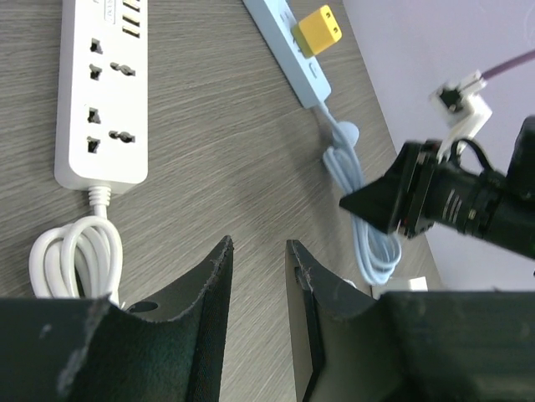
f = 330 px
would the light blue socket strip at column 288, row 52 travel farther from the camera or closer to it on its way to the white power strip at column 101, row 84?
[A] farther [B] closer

[B] closer

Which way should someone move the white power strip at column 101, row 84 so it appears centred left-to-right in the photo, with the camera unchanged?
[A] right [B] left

[A] right

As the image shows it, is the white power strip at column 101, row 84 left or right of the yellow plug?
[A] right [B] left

[B] left

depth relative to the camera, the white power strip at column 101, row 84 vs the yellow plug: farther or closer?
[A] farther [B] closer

[B] closer

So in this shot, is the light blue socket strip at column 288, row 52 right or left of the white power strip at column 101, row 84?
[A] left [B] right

[B] right

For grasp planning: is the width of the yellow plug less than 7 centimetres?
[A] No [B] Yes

[B] Yes

